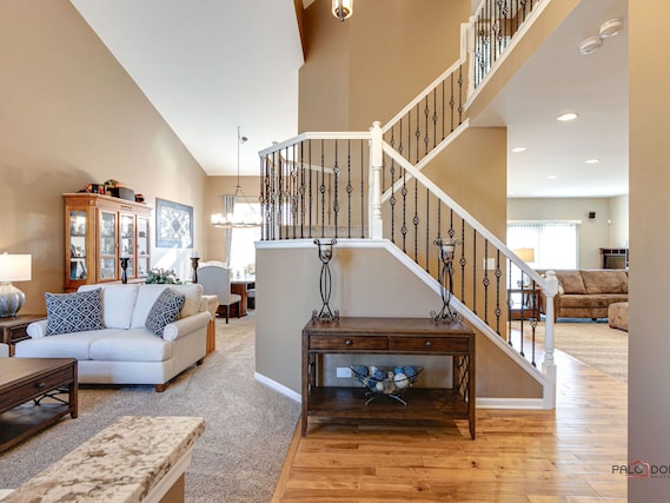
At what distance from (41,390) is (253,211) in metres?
6.67

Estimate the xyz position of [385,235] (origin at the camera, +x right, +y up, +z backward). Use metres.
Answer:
(0.67, 0.22, -4.80)

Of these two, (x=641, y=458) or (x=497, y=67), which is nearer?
(x=641, y=458)

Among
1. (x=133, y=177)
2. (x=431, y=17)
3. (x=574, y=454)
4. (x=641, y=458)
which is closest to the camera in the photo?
(x=641, y=458)

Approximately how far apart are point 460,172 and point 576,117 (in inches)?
48.4

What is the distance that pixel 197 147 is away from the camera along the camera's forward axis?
8.26 metres

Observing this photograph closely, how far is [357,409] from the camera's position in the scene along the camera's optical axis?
8.76 feet

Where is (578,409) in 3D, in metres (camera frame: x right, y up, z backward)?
(2.09, -1.35, -3.05)

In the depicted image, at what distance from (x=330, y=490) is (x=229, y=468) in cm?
67

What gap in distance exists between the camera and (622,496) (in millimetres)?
1955

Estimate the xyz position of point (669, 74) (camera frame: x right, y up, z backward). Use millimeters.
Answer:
(1179, 622, -1243)

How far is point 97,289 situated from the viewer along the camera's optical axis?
13.6ft

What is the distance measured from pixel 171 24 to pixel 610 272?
861cm

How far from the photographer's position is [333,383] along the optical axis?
3133mm

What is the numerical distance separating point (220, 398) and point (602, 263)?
10033 mm

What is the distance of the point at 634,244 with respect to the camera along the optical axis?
55.8 inches

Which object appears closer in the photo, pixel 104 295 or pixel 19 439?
pixel 19 439

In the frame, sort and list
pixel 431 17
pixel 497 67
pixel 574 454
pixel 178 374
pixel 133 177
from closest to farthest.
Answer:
pixel 574 454 < pixel 497 67 < pixel 178 374 < pixel 431 17 < pixel 133 177

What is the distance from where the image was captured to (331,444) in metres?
2.53

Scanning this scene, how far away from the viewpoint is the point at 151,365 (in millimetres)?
3498

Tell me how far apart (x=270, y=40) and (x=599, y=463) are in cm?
575

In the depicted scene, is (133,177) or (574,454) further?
(133,177)

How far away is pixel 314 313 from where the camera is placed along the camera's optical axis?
120 inches
